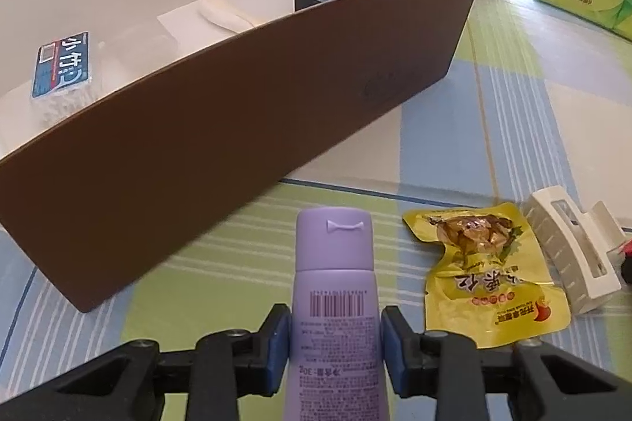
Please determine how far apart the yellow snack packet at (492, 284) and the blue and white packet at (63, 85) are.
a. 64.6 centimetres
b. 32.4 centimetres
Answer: b. 32.4 centimetres
